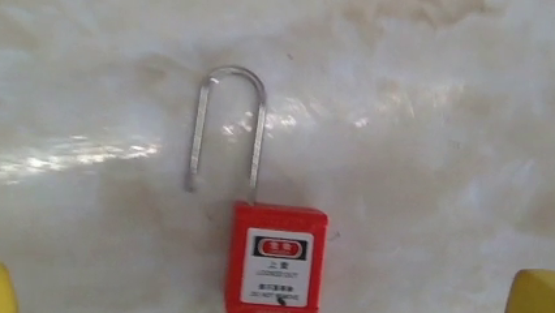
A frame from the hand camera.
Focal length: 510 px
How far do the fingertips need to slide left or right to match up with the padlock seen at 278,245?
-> 8 mm right
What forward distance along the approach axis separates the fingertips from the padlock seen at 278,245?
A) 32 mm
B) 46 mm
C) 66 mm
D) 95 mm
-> D
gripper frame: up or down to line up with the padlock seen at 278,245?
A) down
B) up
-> A
